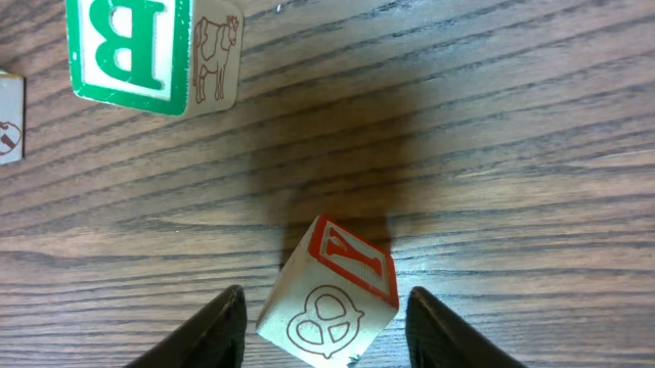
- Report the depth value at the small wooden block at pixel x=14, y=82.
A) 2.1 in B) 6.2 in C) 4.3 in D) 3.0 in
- C) 4.3 in
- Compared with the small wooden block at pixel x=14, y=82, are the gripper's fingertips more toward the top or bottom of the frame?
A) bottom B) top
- A) bottom
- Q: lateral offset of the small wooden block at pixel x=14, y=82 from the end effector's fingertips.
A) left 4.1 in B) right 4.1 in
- A) left 4.1 in
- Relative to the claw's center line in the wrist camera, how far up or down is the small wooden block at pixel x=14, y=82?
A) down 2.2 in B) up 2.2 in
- B) up 2.2 in
